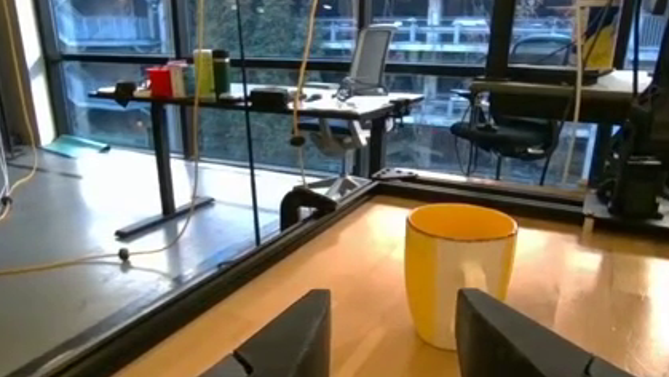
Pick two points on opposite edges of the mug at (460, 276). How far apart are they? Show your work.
Real span ≈ 7.9 cm
Edges: (407, 274), (510, 279)
Apparent span = √((510 - 407)² + (279 - 274)²) = 103 px
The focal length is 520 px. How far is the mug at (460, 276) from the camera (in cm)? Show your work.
Depth = focal length × real span / apparent span = 520 × 7.9 / 103 = 39.9 cm
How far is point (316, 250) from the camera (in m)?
0.616
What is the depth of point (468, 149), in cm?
310.3
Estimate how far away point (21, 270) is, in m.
2.481
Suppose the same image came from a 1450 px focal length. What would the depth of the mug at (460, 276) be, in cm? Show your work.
Depth = focal length × real span / apparent span = 1450 × 7.9 / 103 = 111.2 cm
